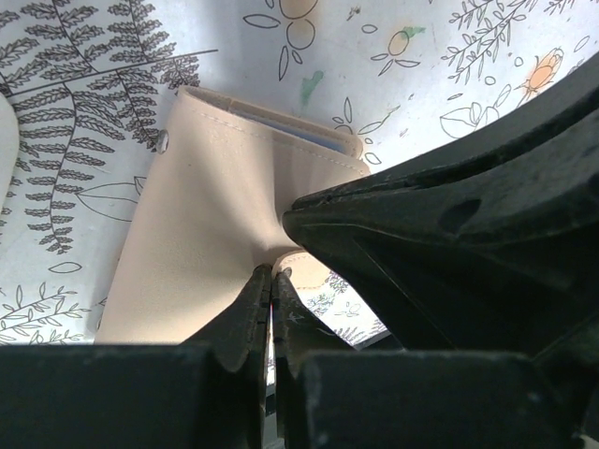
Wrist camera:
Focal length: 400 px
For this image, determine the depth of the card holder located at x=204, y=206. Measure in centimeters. 13.0 centimeters or so.
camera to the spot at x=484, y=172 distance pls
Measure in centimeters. Roughly 7.5 centimeters.
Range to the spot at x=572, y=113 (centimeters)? Somewhere near 6.7 centimeters.
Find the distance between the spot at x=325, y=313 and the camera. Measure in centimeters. Close to 21.7 centimeters.
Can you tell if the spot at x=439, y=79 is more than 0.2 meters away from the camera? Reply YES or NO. NO
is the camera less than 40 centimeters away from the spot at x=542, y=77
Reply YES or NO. YES
